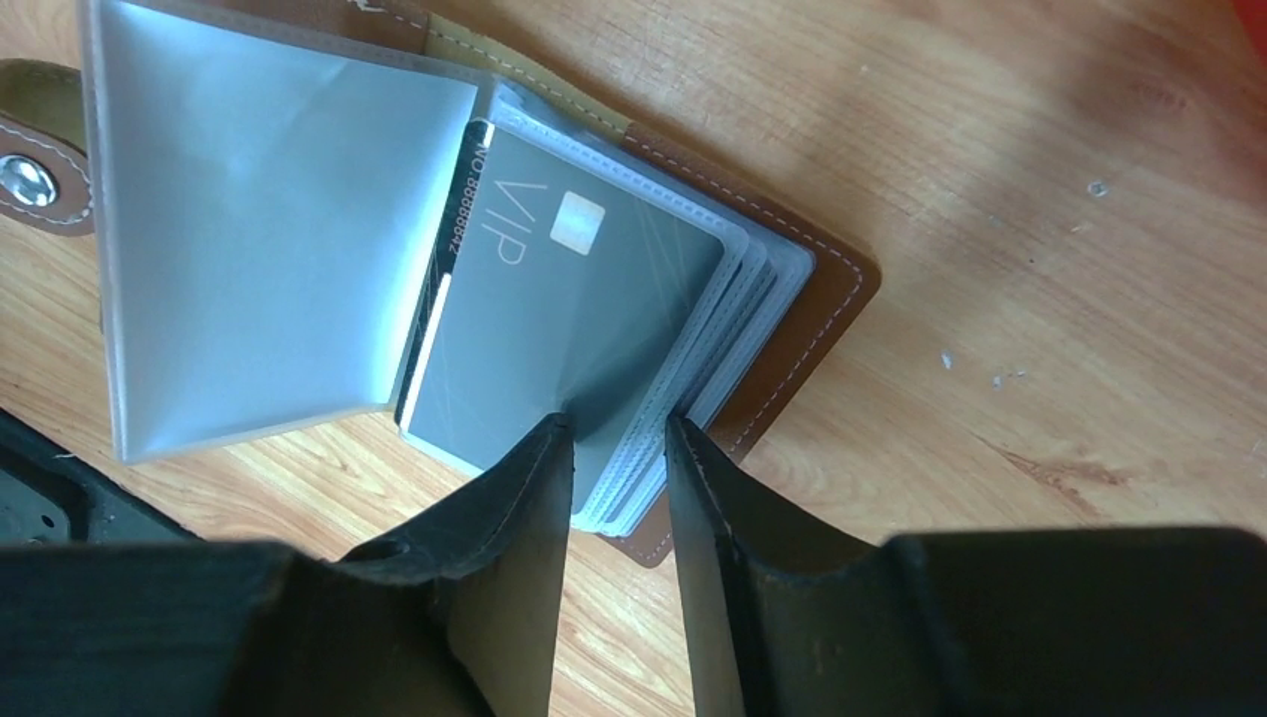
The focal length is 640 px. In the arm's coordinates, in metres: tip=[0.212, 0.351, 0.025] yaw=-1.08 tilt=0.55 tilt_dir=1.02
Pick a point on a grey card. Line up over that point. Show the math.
Grey card: at (598, 286)
Spot straight below the gripper: (601, 432)
Offset right in the picture ≈ 0.001 m
Offset up in the picture ≈ 0.037 m
Picture right, in the arm's axes = (cos(yaw), sin(yaw)) = (cos(-1.08), sin(-1.08)) = (0.471, -0.882)
Picture up, in the arm's axes = (-sin(yaw), cos(yaw)) = (0.882, 0.471)
Move = offset right × picture right + offset up × picture up = 0.001 × (0.471, -0.882) + 0.037 × (0.882, 0.471) = (0.033, 0.017) m
Target = tip + move = (0.212, 0.351) + (0.033, 0.017) = (0.245, 0.368) m
Distance to move = √(0.033² + 0.017²) = 0.037 m
Lined up before the move (within 0.02 m)? 0.037 ≥ 0.02, so no
